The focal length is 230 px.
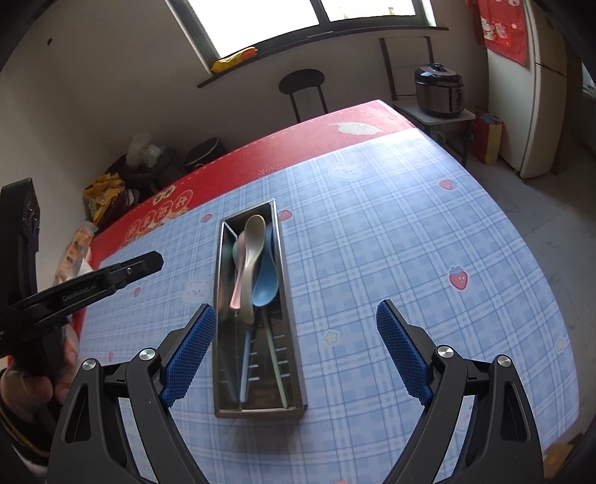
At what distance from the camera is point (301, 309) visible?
0.867 feet

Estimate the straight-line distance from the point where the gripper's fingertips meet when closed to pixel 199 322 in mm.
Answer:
55

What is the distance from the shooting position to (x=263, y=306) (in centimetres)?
25.7

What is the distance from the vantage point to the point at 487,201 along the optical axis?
242 millimetres

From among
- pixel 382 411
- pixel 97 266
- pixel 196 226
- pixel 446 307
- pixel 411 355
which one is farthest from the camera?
pixel 97 266

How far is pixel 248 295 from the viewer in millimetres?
264

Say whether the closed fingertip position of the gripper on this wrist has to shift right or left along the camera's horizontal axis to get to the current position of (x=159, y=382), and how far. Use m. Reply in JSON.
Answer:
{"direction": "left", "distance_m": 0.049}

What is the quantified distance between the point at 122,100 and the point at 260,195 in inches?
50.92

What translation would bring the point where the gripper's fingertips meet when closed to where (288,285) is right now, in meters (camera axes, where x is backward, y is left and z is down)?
(-0.141, 0.008, 0.008)

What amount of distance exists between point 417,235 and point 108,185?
1.323 meters

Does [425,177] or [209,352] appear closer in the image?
[209,352]

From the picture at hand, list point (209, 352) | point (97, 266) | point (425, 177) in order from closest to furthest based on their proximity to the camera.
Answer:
point (209, 352), point (425, 177), point (97, 266)

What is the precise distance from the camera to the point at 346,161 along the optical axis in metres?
0.397

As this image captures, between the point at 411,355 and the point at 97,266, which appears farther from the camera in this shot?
the point at 97,266

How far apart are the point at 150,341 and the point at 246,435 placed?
9.23 inches

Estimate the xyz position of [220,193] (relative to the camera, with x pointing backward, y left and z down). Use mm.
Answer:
(-485, 163, -120)

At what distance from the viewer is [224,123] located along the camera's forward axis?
3.727 ft

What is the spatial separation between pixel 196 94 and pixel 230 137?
13.48 inches

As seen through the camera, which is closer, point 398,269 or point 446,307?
point 446,307

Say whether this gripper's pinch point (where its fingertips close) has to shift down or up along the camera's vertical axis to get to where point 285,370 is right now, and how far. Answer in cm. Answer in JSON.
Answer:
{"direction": "down", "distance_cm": 9.8}

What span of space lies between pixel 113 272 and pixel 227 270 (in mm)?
193

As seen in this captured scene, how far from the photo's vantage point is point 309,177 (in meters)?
0.403

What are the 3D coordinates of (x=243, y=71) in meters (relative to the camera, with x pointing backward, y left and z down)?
(-0.924, 0.264, -0.921)

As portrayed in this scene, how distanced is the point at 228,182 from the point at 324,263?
1.077 ft

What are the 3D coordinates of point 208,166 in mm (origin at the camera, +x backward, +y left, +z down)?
(-609, 247, -236)

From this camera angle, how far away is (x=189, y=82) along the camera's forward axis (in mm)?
912

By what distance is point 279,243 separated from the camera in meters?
0.283
